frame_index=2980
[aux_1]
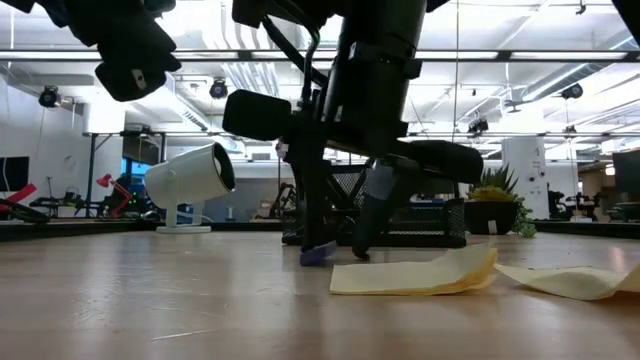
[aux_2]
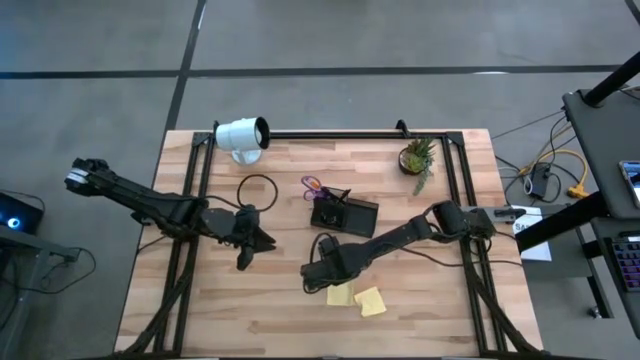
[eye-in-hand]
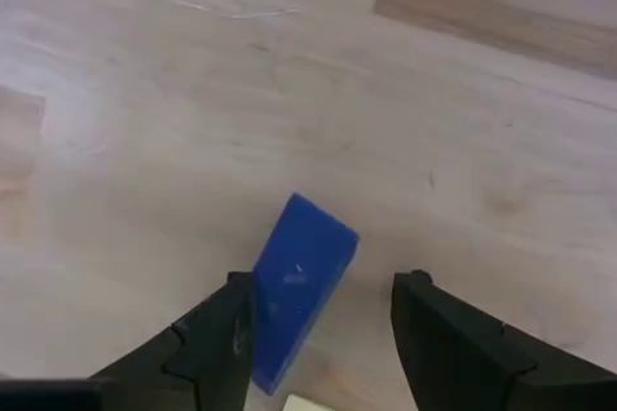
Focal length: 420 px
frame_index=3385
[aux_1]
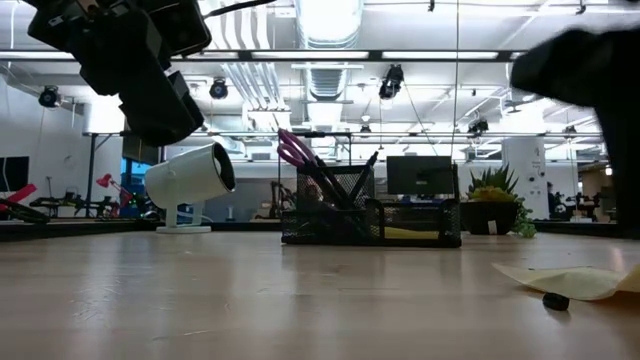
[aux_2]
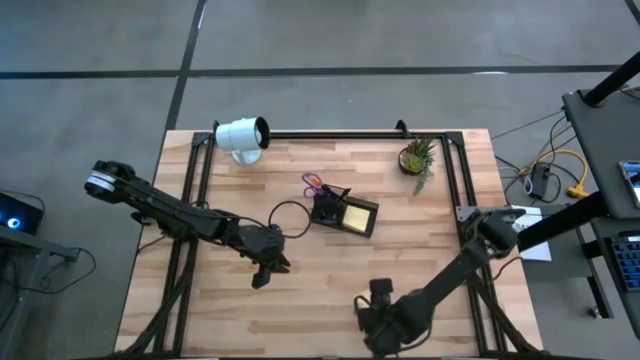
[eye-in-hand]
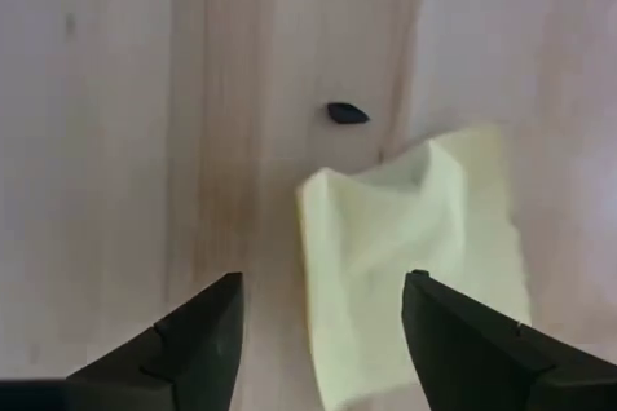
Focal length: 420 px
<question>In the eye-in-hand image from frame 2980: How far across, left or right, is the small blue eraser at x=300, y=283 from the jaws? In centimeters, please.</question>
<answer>Left 0.8cm.</answer>
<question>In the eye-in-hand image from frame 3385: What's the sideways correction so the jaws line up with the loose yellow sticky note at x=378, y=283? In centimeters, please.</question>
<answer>Right 1.6cm.</answer>
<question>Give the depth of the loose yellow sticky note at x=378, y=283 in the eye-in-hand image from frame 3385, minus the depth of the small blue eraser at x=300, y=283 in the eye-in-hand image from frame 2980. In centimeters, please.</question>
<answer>2.6cm.</answer>
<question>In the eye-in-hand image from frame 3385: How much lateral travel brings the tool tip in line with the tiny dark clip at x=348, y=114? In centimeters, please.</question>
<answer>Right 0.6cm.</answer>
